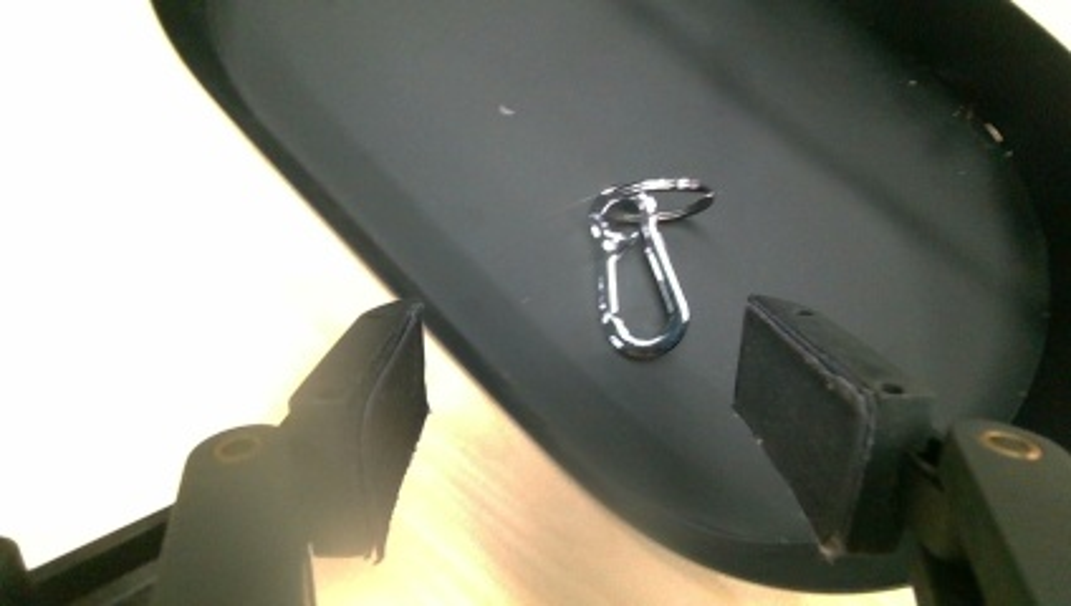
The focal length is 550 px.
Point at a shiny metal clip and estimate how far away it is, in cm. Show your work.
Location: (627, 205)
Edges: (651, 180), (651, 357)
Size in the image = 357 - 180 = 177 px
Real size ≈ 5.2 cm
Distance from the camera = focal length · real size / size in the image = 550 · 5.2 / 177 = 16.2 cm
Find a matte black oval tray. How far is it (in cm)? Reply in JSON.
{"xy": [448, 117], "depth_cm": 16.9}
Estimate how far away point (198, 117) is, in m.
0.18
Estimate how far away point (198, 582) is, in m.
0.05
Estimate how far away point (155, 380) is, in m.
0.17
